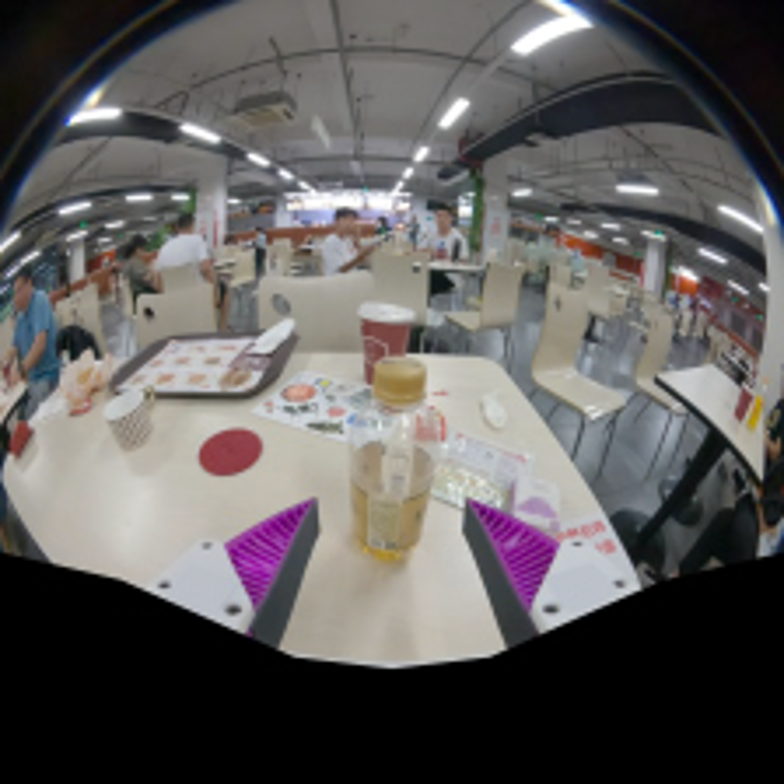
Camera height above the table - 10.0 inches.
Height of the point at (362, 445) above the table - 5.5 inches.
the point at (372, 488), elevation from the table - 4.1 inches.
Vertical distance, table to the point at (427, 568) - 0.0 inches.
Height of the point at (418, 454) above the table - 5.4 inches.
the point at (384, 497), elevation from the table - 3.9 inches.
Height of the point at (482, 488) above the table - 0.0 inches.
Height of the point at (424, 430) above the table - 5.8 inches.
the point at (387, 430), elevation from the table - 5.9 inches.
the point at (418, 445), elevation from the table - 5.6 inches.
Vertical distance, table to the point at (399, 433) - 5.9 inches.
